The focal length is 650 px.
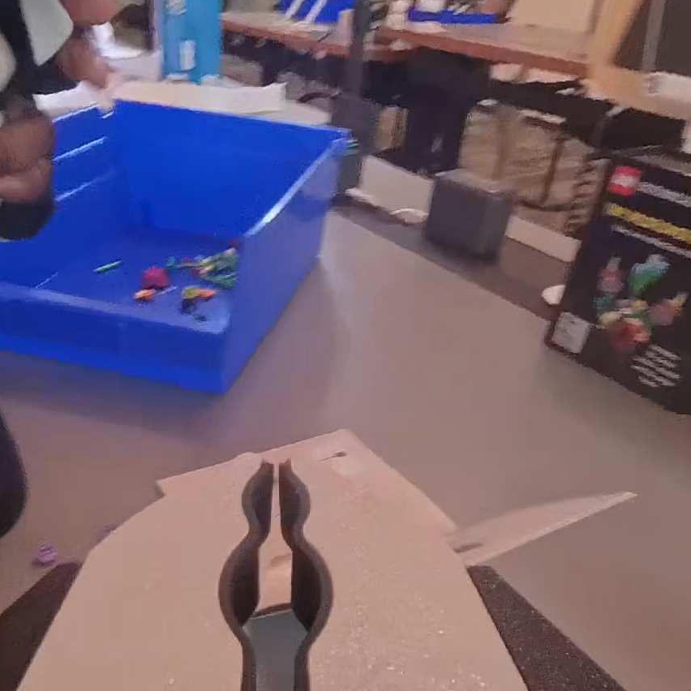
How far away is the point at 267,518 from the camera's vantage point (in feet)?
0.397

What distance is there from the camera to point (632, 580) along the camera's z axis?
308mm

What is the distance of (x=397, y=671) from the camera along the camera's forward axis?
0.239 ft

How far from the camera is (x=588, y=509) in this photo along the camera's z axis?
0.749 feet

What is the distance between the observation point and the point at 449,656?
7.5 centimetres

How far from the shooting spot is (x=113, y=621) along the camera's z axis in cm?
7.7

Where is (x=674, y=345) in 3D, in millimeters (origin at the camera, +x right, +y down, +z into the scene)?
(209, 9, 453)

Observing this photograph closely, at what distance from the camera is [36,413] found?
367 millimetres

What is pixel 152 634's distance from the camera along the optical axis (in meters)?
0.075

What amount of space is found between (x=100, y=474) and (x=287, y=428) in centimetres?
11.2

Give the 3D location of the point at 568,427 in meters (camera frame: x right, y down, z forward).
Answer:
(0.140, 0.058, 0.427)

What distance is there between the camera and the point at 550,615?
280 millimetres

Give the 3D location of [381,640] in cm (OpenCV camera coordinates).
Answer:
(0.5, 3.8, 7.7)
